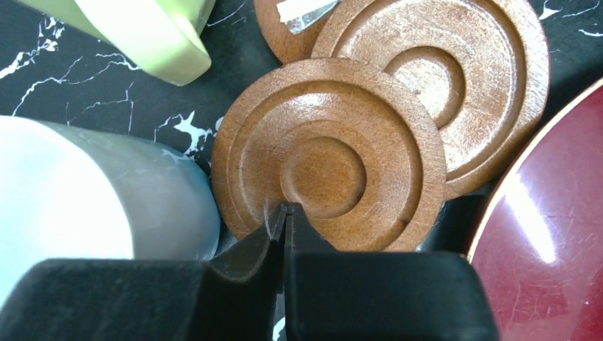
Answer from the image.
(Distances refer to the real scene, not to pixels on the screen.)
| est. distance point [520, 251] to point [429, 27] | 122 mm |
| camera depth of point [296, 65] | 134 mm |
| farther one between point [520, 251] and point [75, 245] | Point [520, 251] |
